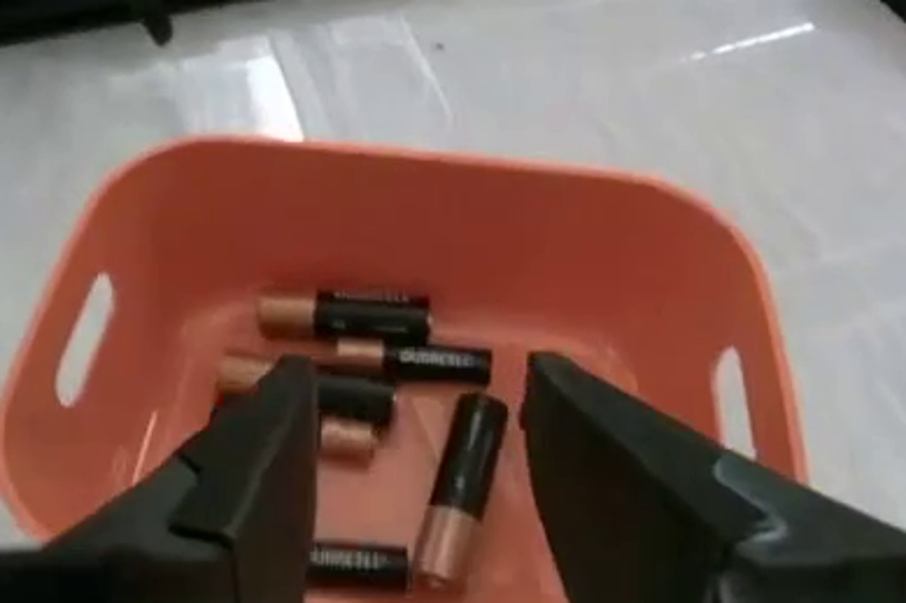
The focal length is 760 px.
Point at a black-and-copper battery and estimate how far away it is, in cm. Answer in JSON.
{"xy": [480, 415], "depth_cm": 19.7}
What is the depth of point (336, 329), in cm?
21.3
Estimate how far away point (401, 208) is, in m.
0.20
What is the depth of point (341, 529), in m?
0.19
